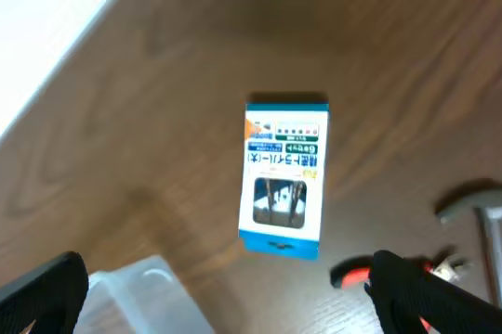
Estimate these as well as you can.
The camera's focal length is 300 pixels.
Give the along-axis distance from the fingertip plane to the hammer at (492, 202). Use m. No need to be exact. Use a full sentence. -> Projected onto the approach axis, the distance from the fingertips to the hammer at (492, 202) comes to 0.12 m.
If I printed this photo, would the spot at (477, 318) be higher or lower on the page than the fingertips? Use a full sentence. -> The spot at (477, 318) is lower in the photo.
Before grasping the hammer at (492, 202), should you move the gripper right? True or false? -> true
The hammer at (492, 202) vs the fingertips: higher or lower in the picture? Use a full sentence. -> In the picture, the hammer at (492, 202) appears higher than the fingertips.
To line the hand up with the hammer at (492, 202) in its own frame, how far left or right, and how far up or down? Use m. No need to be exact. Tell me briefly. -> Shift 0.20 m to the right and 0.05 m down.
